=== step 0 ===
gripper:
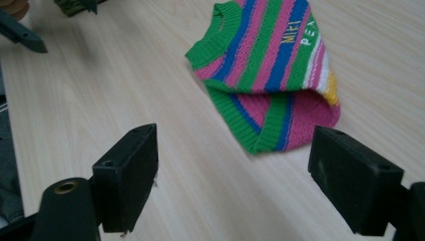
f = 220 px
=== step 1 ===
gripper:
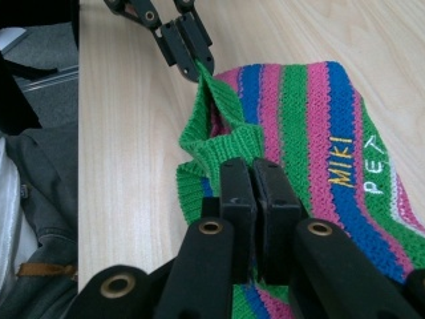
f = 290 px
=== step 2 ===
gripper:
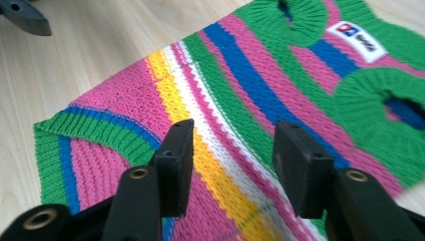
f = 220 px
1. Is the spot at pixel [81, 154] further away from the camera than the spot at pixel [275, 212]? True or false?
true
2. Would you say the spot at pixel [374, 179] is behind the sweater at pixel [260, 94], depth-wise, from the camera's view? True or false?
false
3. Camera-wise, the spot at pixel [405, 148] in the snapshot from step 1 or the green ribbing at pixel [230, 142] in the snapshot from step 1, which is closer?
The green ribbing at pixel [230, 142] in the snapshot from step 1 is in front.
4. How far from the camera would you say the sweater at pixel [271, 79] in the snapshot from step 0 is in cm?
Around 20.6 centimeters.
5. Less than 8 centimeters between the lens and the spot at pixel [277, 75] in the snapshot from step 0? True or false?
false
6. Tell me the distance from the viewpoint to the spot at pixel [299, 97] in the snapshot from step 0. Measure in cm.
About 20.6 centimeters.
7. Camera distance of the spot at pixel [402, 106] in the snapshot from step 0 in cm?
It's roughly 19.7 centimeters from the lens.
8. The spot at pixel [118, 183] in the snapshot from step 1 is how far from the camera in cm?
20.5 centimeters, roughly.
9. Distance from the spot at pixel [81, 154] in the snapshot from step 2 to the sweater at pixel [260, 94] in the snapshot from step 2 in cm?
Around 12.6 centimeters, point to point.
